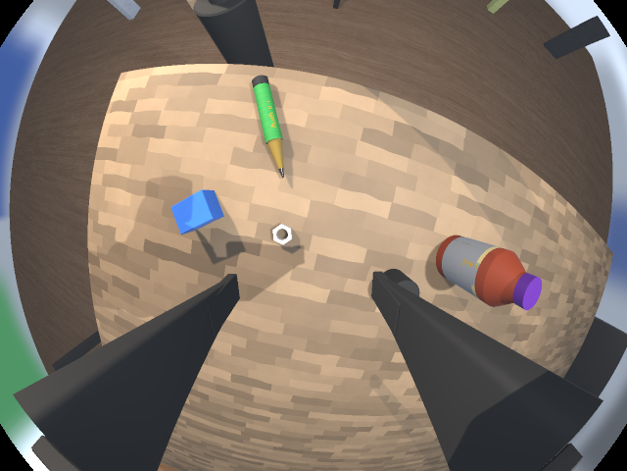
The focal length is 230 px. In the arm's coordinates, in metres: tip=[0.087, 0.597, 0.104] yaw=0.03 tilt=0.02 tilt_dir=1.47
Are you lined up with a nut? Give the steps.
Nut: pixel (282, 239)
Going straight down, the gripper lands at: (307, 245)
Gap right in the picture ~ -0.026 m
Gap up in the picture ~ 0.008 m
Picture right, in the arm's axes = (cos(yaw), sin(yaw)) = (cos(0.03), sin(0.03)) = (1.000, 0.030)
Picture up, in the arm's axes = (-sin(yaw), cos(yaw)) = (-0.030, 1.000)
Move = gap right * picture right + gap up * picture up = -0.026 * (1.000, 0.030) + 0.008 * (-0.030, 1.000) = (-0.026, 0.007) m
New position = tip + move = (0.087, 0.597) + (-0.026, 0.007) = (0.061, 0.604) m
Length of the move = sqrt((-0.026)**2 + 0.007**2) = 0.027 m
Lined up (within 0.02 m)? 0.027 >= 0.02, so no
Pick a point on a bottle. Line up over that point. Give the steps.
Bottle: pixel (487, 272)
Going straight down, the gripper lands at: (307, 245)
Gap right in the picture ~ 0.163 m
Gap up in the picture ~ -0.012 m
Picture right, in the arm's axes = (cos(yaw), sin(yaw)) = (cos(0.03), sin(0.03)) = (1.000, 0.030)
Picture up, in the arm's axes = (-sin(yaw), cos(yaw)) = (-0.030, 1.000)
Move = gap right * picture right + gap up * picture up = 0.163 * (1.000, 0.030) + (-0.012) * (-0.030, 1.000) = (0.163, -0.007) m
New position = tip + move = (0.087, 0.597) + (0.163, -0.007) = (0.250, 0.590) m
Length of the move = sqrt(0.163**2 + (-0.007)**2) = 0.163 m
Lined up before the move (within 0.02 m)? 0.163 >= 0.02, so no
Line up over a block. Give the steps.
Block: pixel (197, 211)
Going straight down, the gripper lands at: (307, 245)
Gap right in the picture ~ -0.111 m
Gap up in the picture ~ 0.043 m
Picture right, in the arm's axes = (cos(yaw), sin(yaw)) = (cos(0.03), sin(0.03)) = (1.000, 0.030)
Picture up, in the arm's axes = (-sin(yaw), cos(yaw)) = (-0.030, 1.000)
Move = gap right * picture right + gap up * picture up = -0.111 * (1.000, 0.030) + 0.043 * (-0.030, 1.000) = (-0.112, 0.040) m
New position = tip + move = (0.087, 0.597) + (-0.112, 0.040) = (-0.025, 0.637) m
Length of the move = sqrt((-0.112)**2 + 0.040**2) = 0.119 m
Lined up before the move (within 0.02 m)? 0.119 >= 0.02, so no
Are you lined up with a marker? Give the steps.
Marker: pixel (268, 119)
Going straight down, the gripper lands at: (307, 245)
Gap right in the picture ~ -0.036 m
Gap up in the picture ~ 0.136 m
Picture right, in the arm's axes = (cos(yaw), sin(yaw)) = (cos(0.03), sin(0.03)) = (1.000, 0.030)
Picture up, in the arm's axes = (-sin(yaw), cos(yaw)) = (-0.030, 1.000)
Move = gap right * picture right + gap up * picture up = -0.036 * (1.000, 0.030) + 0.136 * (-0.030, 1.000) = (-0.040, 0.135) m
New position = tip + move = (0.087, 0.597) + (-0.040, 0.135) = (0.047, 0.732) m
Length of the move = sqrt((-0.040)**2 + 0.135**2) = 0.141 m
Lined up (within 0.02 m)? 0.141 >= 0.02, so no
